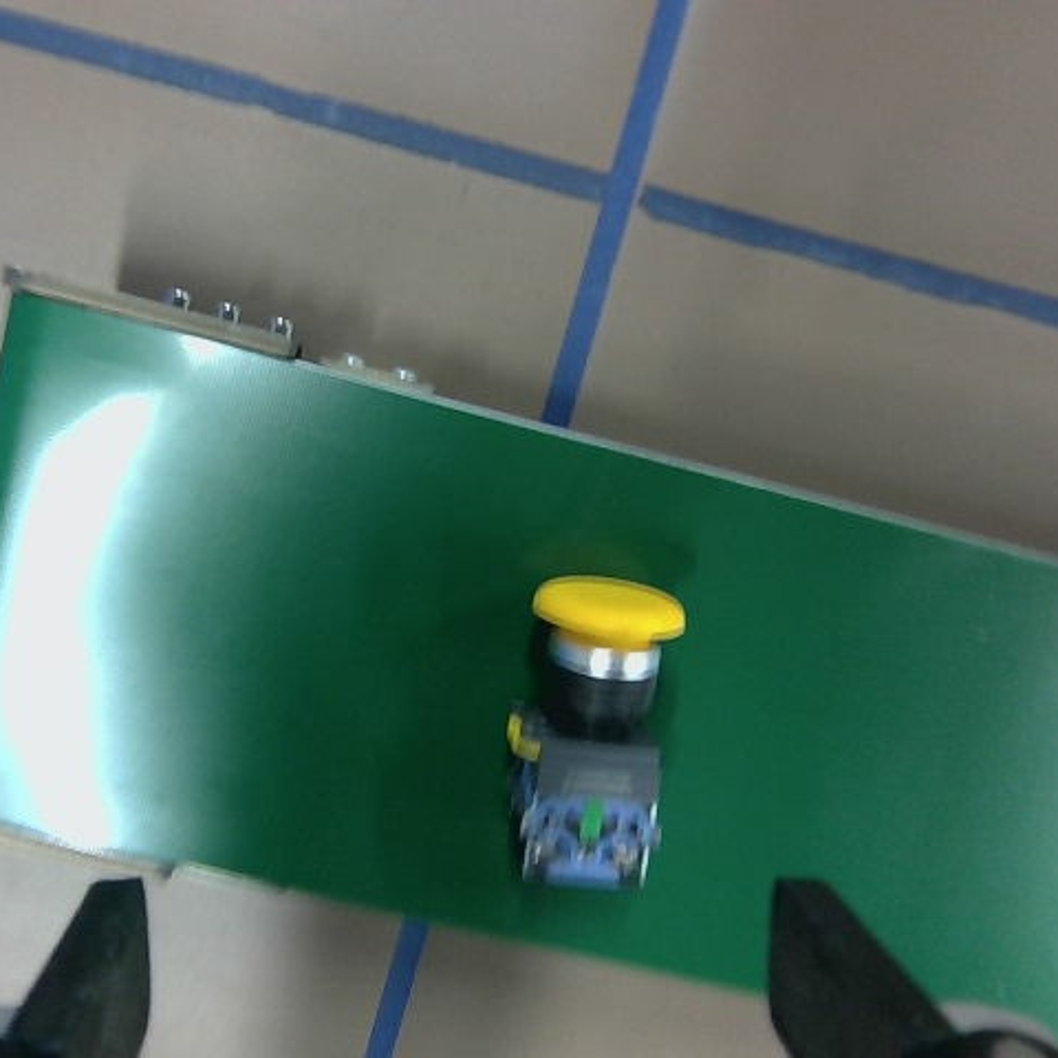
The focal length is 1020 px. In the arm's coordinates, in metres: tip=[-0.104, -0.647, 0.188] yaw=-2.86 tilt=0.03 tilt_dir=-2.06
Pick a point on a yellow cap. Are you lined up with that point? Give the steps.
Yellow cap: pixel (620, 616)
Going straight down, the gripper lands at: (426, 692)
Error right in the image ≈ 0.053 m
Error up in the image ≈ 0.023 m
Image right, in the arm's axes = (cos(yaw), sin(yaw)) = (cos(-2.86), sin(-2.86)) = (-0.961, -0.278)
Image up, in the arm's axes = (-sin(yaw), cos(yaw)) = (0.278, -0.961)
Move = error right · image right + error up · image up = 0.053 · (-0.961, -0.278) + 0.023 · (0.278, -0.961) = (-0.045, -0.037) m
Goal = tip + move = (-0.104, -0.647) + (-0.045, -0.037) = (-0.149, -0.684) m
Distance to move = √((-0.045)² + (-0.037)²) = 0.058 m
Lined up (within 0.02 m)? 0.058 ≥ 0.02, so no
